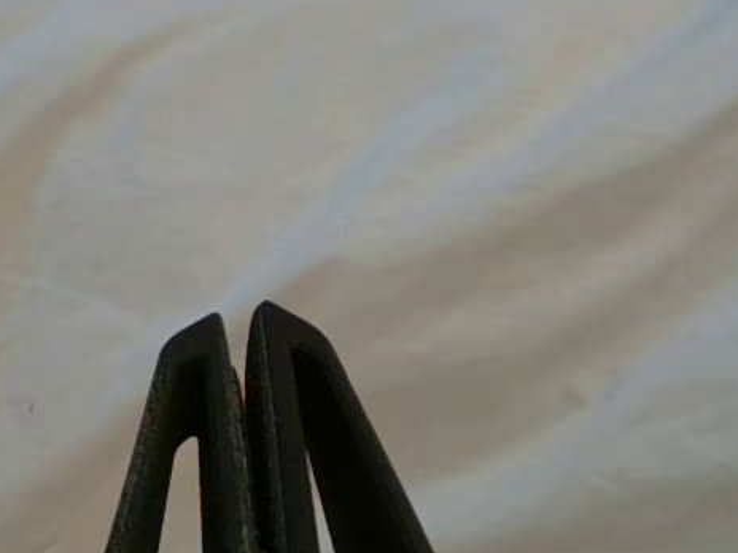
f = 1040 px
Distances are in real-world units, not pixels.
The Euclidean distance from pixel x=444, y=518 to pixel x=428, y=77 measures 7.3 in.
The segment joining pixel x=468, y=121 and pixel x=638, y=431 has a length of 5.6 in.
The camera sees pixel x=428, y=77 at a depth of 18.3 in.
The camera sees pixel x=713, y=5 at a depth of 19.4 in.
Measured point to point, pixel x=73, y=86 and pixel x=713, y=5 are 10.9 in apart.
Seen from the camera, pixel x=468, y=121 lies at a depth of 17.8 in.
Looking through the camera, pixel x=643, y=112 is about 17.8 in away.
